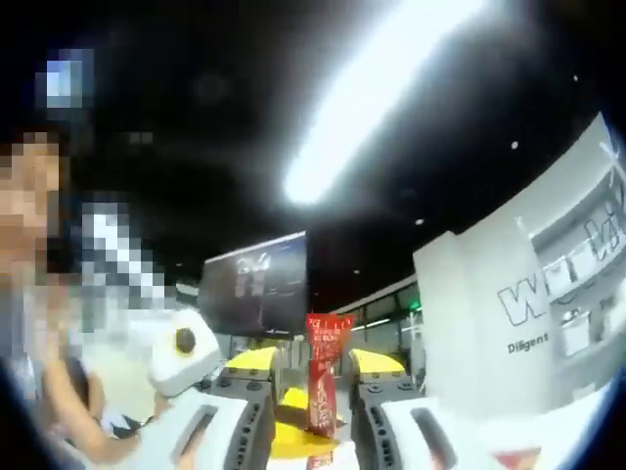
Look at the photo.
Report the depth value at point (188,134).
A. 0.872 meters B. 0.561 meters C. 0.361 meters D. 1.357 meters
D
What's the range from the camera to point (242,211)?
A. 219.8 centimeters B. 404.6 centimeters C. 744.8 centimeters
A
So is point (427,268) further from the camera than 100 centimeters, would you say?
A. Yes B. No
A
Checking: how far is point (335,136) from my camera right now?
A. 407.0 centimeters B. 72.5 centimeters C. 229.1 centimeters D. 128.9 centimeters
D
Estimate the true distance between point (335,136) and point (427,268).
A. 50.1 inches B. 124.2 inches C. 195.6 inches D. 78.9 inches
D
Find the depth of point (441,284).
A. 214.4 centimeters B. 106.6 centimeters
A
